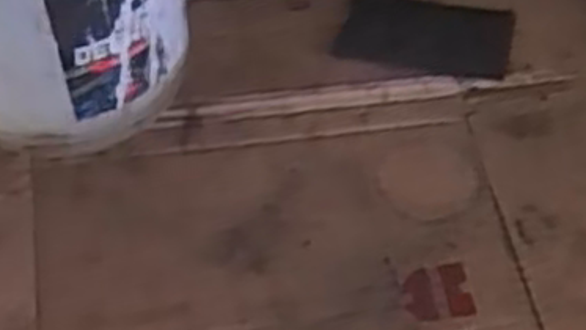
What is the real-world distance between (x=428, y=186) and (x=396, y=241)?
4.5cm

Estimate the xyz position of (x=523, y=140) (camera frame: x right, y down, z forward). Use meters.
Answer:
(0.144, -0.015, 0.644)

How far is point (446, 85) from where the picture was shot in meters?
0.661

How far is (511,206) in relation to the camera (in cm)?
61.0

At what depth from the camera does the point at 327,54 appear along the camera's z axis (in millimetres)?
675

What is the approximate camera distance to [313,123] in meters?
0.651

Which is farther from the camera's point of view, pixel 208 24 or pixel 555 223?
pixel 208 24

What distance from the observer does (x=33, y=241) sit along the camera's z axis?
0.591 metres

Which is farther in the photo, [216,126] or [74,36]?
[216,126]

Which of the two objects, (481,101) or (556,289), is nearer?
(556,289)

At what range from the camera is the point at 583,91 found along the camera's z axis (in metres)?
0.663

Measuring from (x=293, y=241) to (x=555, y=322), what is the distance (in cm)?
15.4

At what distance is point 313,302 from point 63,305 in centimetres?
13.3

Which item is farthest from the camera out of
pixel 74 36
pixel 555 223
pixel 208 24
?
pixel 208 24

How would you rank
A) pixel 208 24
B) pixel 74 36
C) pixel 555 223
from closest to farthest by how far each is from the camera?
pixel 74 36 < pixel 555 223 < pixel 208 24

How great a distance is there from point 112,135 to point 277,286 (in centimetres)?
13.3

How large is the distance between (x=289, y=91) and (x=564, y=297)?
214 mm

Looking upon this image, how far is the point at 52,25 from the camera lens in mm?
534

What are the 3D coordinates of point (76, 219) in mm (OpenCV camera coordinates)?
(-122, 31, 599)

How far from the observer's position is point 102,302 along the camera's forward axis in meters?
0.568

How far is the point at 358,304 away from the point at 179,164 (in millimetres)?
141

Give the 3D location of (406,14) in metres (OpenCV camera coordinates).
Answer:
(0.076, -0.101, 0.701)

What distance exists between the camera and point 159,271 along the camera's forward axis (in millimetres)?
578
